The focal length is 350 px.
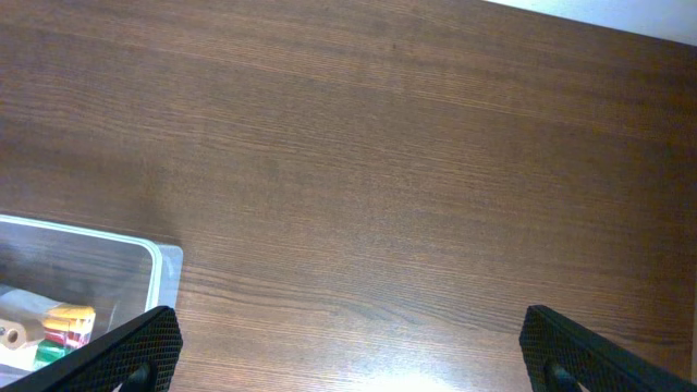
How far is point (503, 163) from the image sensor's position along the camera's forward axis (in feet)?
1.487

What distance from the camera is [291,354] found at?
40.0cm

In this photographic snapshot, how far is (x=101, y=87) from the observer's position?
402mm

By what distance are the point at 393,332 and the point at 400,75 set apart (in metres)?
0.315

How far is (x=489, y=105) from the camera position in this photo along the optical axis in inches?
18.05

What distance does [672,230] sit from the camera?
475 millimetres

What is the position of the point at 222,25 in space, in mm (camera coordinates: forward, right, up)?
(425, -148, 205)

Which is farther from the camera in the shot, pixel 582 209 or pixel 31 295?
pixel 582 209

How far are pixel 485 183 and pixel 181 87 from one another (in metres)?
0.388

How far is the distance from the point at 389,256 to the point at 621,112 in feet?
1.253

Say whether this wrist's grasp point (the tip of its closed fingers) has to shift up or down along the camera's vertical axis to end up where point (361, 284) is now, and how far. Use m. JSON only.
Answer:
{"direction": "down", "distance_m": 0.071}

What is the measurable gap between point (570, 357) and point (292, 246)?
0.356 m

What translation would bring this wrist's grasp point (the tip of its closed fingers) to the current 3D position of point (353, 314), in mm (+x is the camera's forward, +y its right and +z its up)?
(318, 10, -105)

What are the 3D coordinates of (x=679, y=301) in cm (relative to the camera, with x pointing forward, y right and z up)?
(46.6, 44.4, -14.1)

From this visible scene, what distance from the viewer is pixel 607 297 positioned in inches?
17.87

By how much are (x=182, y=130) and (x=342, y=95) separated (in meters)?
0.193

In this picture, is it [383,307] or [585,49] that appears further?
[585,49]

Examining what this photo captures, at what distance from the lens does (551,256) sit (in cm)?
45.0

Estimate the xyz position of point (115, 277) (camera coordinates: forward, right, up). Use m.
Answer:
(0.385, -0.252, -0.091)

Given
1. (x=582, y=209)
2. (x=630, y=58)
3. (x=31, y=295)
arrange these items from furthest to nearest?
(x=630, y=58), (x=582, y=209), (x=31, y=295)

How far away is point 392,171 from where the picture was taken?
0.434 meters

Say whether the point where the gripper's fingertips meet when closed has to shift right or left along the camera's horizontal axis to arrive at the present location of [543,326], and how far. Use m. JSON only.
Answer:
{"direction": "right", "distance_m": 0.048}

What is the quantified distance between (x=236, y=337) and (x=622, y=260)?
49.7 cm

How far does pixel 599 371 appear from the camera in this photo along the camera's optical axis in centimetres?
6.5

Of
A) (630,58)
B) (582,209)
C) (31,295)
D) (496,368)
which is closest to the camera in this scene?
(31,295)

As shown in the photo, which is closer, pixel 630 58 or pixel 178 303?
pixel 178 303

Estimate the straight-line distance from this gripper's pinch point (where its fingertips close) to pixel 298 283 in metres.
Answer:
0.325
